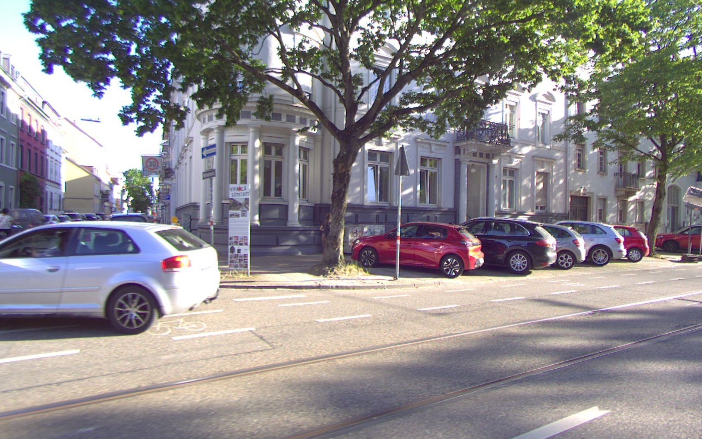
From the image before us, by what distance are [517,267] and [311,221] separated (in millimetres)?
7640

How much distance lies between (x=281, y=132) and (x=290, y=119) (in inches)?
22.4

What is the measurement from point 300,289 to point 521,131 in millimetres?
18609

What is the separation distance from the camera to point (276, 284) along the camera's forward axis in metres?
9.22

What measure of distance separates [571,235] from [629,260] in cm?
417

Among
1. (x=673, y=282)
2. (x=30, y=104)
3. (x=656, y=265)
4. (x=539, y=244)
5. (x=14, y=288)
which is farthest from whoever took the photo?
(x=30, y=104)

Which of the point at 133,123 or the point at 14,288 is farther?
the point at 133,123

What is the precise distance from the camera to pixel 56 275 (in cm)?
556

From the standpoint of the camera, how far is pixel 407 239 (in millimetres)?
12263

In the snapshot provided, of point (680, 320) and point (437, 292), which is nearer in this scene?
point (680, 320)

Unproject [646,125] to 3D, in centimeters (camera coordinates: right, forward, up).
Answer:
(1150, 1625, 351)

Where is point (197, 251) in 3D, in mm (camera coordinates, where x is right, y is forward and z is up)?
(-2102, 5900, -427)

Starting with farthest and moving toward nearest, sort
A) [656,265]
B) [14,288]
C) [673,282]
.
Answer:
[656,265] > [673,282] > [14,288]

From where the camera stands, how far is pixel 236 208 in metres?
10.4

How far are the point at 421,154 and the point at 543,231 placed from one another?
10277 mm

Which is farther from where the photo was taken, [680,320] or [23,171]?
[23,171]

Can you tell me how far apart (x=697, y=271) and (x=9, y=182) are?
1769 inches

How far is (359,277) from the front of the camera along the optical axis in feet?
33.0

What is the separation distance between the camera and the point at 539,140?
2379 cm

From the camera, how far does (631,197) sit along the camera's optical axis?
29.3 meters

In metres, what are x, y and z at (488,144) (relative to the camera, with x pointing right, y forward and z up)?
(6.86, 20.95, 3.56)

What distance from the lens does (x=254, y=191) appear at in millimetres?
15499

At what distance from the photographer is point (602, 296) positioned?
8.48 metres
